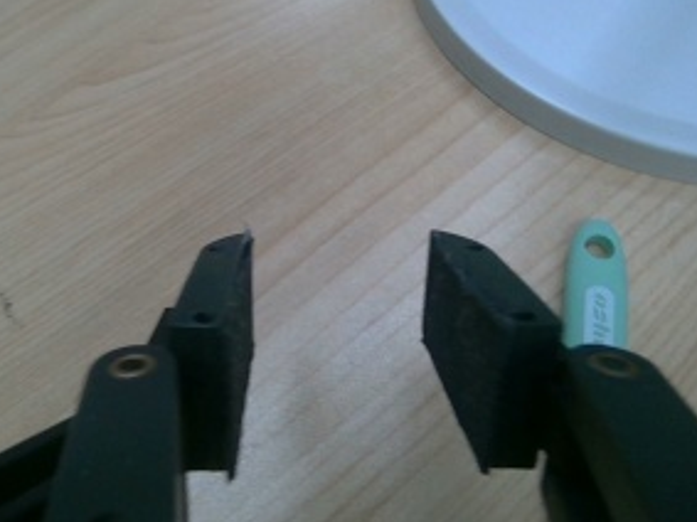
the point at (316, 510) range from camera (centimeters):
14
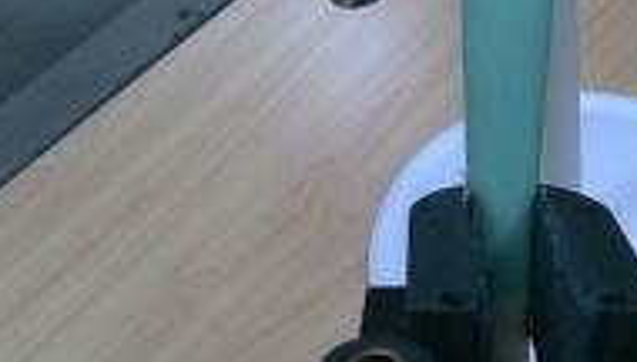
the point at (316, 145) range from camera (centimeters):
47
